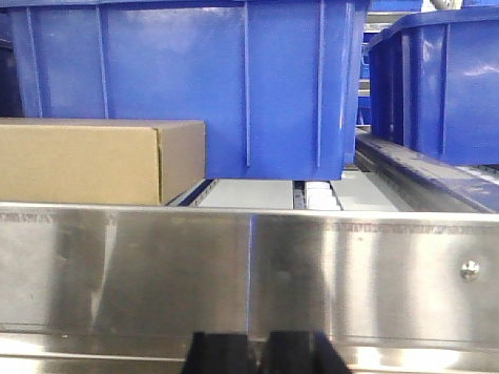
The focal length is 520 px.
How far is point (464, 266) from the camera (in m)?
0.243
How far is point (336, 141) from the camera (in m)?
0.448
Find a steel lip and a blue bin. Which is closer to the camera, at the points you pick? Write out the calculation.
Steel lip: pixel (253, 275), depth ≈ 25.2 cm
Blue bin: pixel (185, 79), depth ≈ 45.0 cm
Comparison: 25.2 < 45.0
Closer: steel lip
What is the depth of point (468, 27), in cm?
56.7
